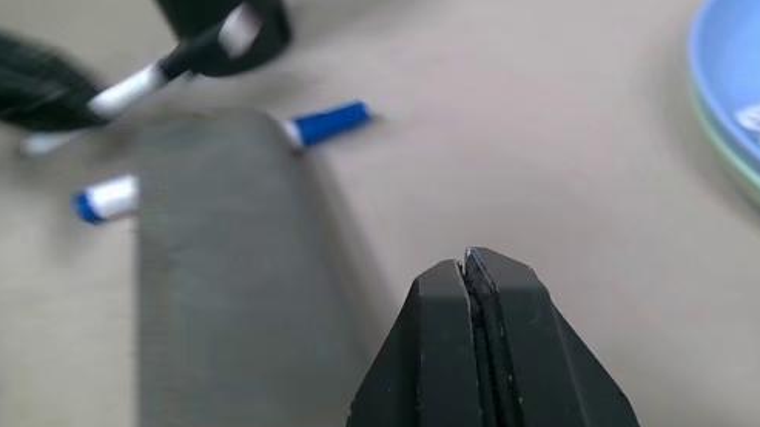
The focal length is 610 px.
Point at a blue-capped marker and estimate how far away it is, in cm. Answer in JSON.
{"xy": [313, 128], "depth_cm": 26.0}
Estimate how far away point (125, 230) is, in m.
0.257
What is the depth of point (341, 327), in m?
0.180
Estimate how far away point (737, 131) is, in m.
0.177
